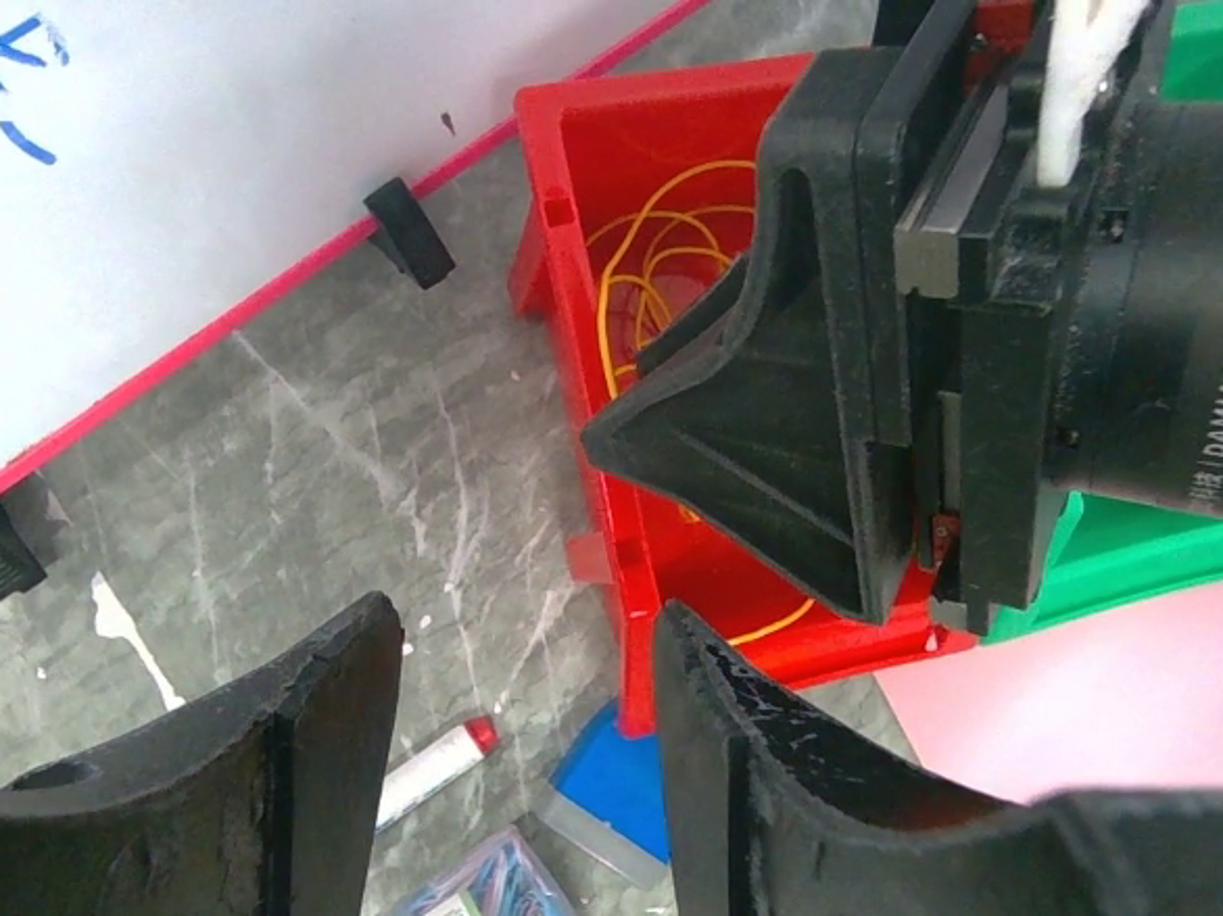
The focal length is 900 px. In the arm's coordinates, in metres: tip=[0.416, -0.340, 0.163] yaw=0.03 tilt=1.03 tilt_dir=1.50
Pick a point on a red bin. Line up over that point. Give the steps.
Red bin: at (627, 126)
Where the gripper would land: (468, 620)
Error right in the picture ≈ 0.035 m
Error up in the picture ≈ 0.134 m
Picture right, in the arm's axes = (cos(yaw), sin(yaw)) = (cos(0.03), sin(0.03)) = (1.000, 0.030)
Picture up, in the arm's axes = (-sin(yaw), cos(yaw)) = (-0.030, 1.000)
Move = error right × picture right + error up × picture up = 0.035 × (1.000, 0.030) + 0.134 × (-0.030, 1.000) = (0.031, 0.135) m
Goal = tip + move = (0.416, -0.340) + (0.031, 0.135) = (0.447, -0.205) m
Distance to move = √(0.031² + 0.135²) = 0.139 m
Already lined up (within 0.02 m)? 0.139 ≥ 0.02, so no
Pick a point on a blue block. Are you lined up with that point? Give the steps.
Blue block: at (618, 775)
Where the gripper would land: (468, 620)
Error right in the picture ≈ 0.047 m
Error up in the picture ≈ -0.046 m
Picture right, in the arm's axes = (cos(yaw), sin(yaw)) = (cos(0.03), sin(0.03)) = (1.000, 0.030)
Picture up, in the arm's axes = (-sin(yaw), cos(yaw)) = (-0.030, 1.000)
Move = error right × picture right + error up × picture up = 0.047 × (1.000, 0.030) + (-0.046) × (-0.030, 1.000) = (0.048, -0.045) m
Goal = tip + move = (0.416, -0.340) + (0.048, -0.045) = (0.464, -0.385) m
Distance to move = √(0.048² + (-0.045)²) = 0.066 m
Lined up (within 0.02 m)? 0.066 ≥ 0.02, so no
